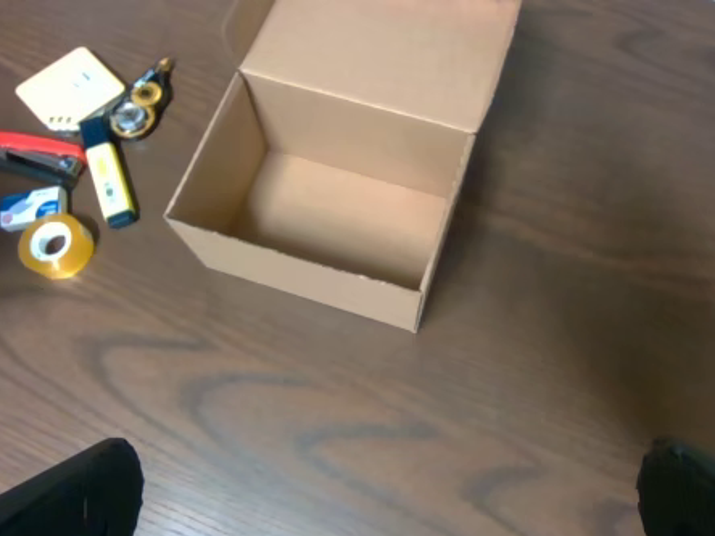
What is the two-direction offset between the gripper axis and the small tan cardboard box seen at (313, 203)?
Left by 6.5 cm, then down by 5.8 cm
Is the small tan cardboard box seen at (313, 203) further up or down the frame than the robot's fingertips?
Up
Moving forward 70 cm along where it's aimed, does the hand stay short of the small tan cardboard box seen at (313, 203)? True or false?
False
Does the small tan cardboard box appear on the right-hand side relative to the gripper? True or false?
False
